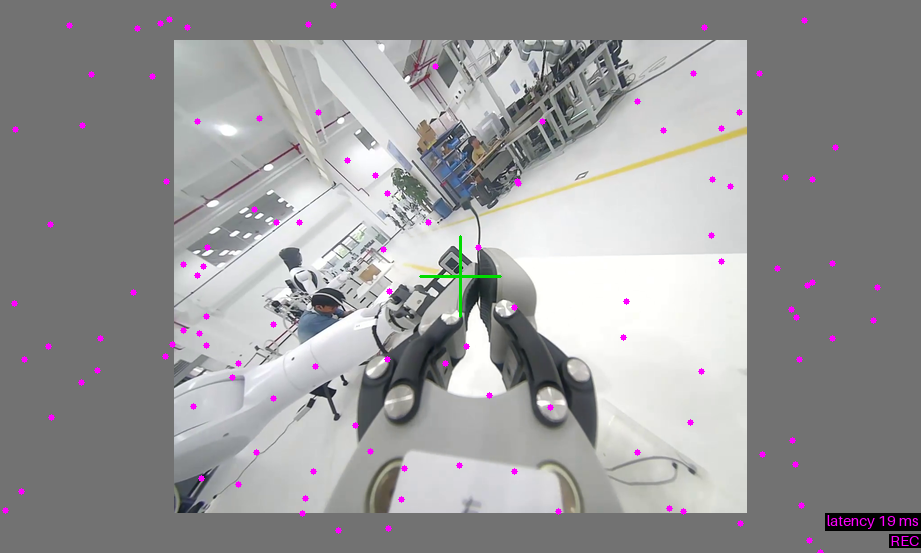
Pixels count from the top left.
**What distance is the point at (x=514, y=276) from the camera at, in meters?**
0.10 metres

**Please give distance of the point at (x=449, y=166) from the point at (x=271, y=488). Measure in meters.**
5.64 metres

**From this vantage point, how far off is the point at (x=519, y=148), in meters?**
3.97 metres

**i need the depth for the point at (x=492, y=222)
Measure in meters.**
3.25 metres

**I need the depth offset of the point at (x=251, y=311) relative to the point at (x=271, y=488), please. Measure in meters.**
2.71 metres

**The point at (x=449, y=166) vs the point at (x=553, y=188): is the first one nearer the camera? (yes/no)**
no

